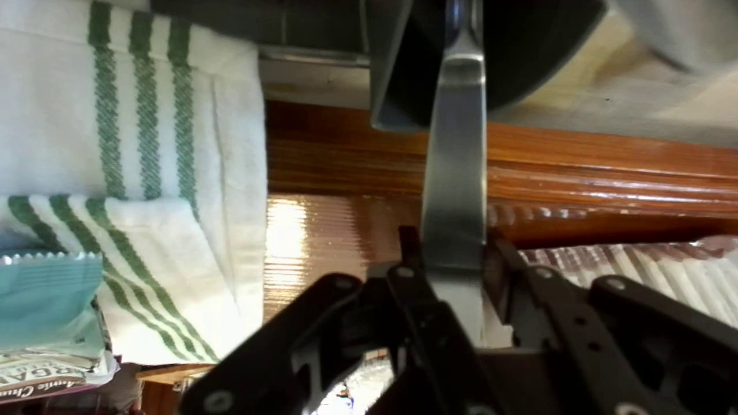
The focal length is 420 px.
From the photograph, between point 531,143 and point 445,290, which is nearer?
point 445,290

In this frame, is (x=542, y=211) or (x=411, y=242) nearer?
(x=411, y=242)

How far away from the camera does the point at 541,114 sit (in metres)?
0.369

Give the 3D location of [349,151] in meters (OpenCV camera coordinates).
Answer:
(-0.009, -0.023, 0.173)

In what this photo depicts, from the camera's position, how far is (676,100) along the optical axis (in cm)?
36.6

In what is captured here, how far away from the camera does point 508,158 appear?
7.44 inches

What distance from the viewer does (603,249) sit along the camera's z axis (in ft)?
0.720

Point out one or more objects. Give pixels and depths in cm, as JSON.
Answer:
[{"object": "knife", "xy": [457, 167], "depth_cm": 14.7}, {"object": "dark cutlery holder", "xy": [424, 75], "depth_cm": 14.2}]

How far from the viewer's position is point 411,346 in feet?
0.300

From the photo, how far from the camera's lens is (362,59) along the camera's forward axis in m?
0.162

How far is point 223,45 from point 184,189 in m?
0.054

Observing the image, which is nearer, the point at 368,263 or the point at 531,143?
the point at 531,143

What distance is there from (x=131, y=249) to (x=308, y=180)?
7.6cm

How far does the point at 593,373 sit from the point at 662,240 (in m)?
0.190

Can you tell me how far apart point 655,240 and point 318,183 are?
185mm

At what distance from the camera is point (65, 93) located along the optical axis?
0.135 metres

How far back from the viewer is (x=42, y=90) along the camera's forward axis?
0.440 ft

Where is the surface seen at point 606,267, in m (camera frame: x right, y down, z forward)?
(0.116, 0.029, 0.210)
